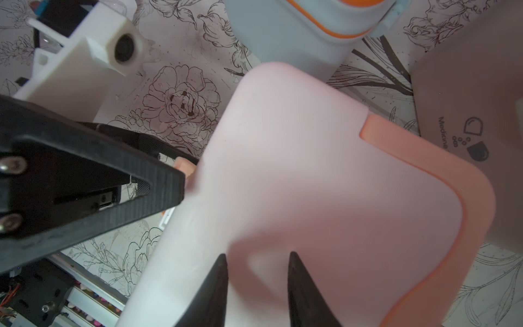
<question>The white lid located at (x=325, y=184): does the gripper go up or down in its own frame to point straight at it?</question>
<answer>It's up.</answer>
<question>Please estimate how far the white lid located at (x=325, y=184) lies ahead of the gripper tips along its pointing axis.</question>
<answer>The white lid located at (x=325, y=184): 1.9 cm.</answer>
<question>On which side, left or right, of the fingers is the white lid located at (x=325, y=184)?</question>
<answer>I'd say right.</answer>
